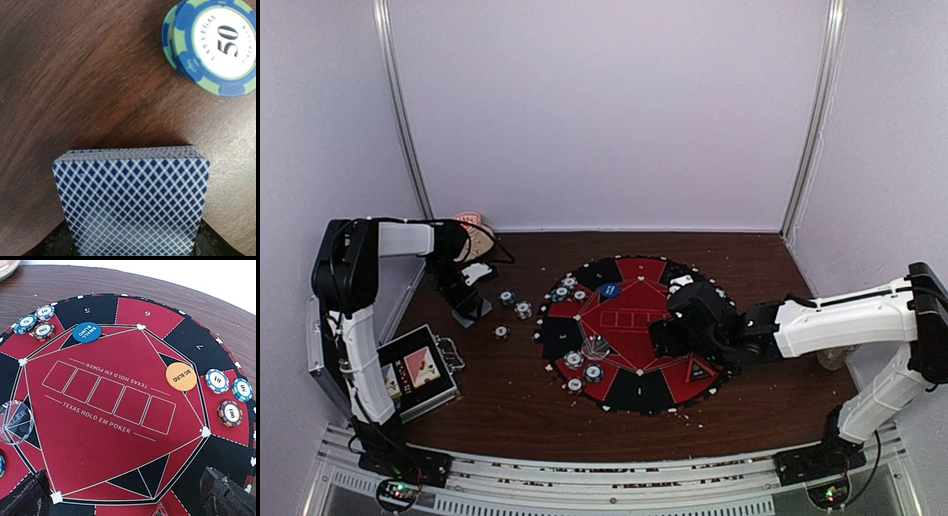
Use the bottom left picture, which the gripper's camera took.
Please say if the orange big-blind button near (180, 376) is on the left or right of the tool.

Right

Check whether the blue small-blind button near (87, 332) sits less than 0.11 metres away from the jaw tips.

No

